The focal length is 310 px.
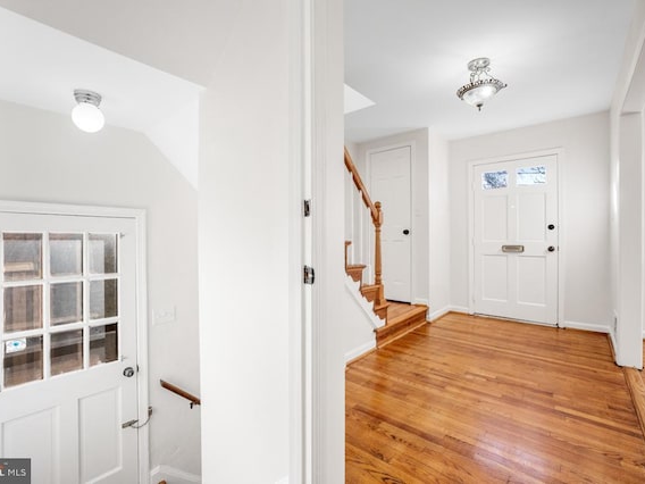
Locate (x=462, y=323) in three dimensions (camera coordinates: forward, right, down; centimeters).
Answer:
(399, 179, 104)

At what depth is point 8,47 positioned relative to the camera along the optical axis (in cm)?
126

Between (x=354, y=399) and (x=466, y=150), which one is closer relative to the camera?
(x=354, y=399)

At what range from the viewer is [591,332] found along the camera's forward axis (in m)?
3.62

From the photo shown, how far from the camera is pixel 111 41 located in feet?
4.27

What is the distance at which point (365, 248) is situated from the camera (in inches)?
170

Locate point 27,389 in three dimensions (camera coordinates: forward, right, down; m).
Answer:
(1.95, -1.90, 0.95)

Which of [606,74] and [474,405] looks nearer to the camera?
[474,405]

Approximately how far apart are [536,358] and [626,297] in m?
0.87

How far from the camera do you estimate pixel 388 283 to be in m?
4.46

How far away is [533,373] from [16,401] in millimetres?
3723

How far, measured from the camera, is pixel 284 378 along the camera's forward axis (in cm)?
113

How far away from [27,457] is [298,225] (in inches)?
97.3

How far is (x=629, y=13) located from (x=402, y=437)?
116 inches

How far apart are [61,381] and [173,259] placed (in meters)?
1.09

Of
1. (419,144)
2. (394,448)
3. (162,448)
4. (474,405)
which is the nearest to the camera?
(394,448)

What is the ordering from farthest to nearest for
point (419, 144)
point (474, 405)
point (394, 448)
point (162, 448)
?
point (419, 144)
point (162, 448)
point (474, 405)
point (394, 448)

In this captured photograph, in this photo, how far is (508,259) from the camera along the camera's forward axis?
4.14 metres

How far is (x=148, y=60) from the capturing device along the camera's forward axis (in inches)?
55.6

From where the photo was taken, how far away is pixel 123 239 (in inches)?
92.1

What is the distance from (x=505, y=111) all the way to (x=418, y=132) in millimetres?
997

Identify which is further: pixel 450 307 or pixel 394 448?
pixel 450 307

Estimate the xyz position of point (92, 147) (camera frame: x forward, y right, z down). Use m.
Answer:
(2.13, -1.62, -0.67)
